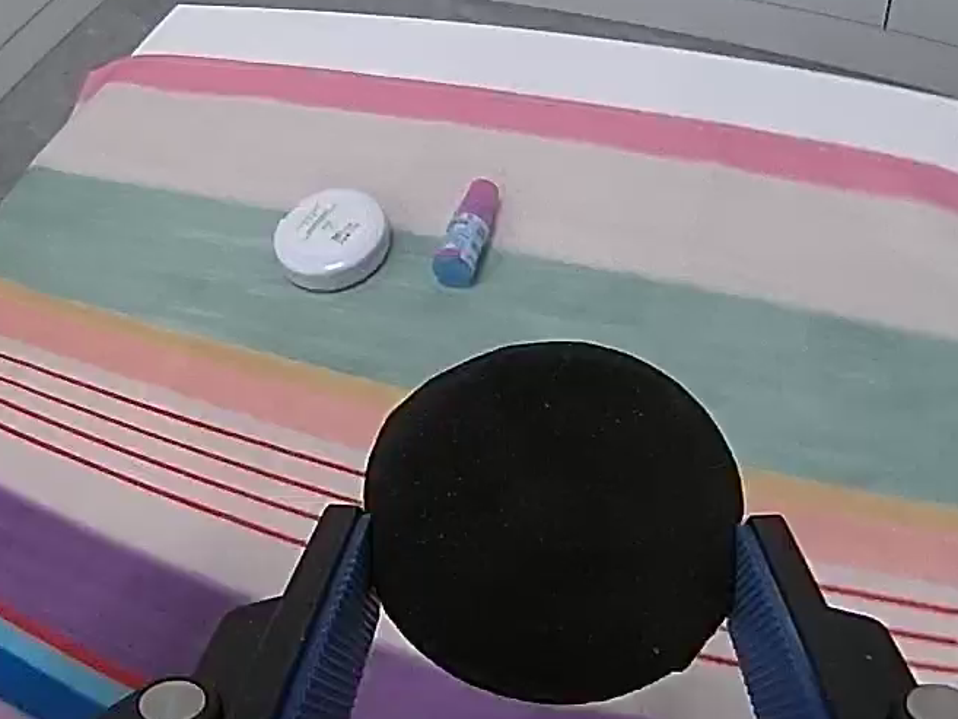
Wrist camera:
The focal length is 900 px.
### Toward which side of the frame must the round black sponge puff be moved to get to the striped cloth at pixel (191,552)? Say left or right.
left

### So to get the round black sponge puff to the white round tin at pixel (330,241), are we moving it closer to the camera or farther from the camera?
farther

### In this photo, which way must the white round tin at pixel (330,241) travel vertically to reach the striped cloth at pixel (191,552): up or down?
down

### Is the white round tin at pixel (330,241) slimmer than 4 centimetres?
nope

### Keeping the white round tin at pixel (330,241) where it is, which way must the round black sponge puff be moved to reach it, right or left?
left

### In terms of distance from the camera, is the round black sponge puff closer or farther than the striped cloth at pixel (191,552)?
closer

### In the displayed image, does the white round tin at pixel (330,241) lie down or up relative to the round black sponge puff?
up

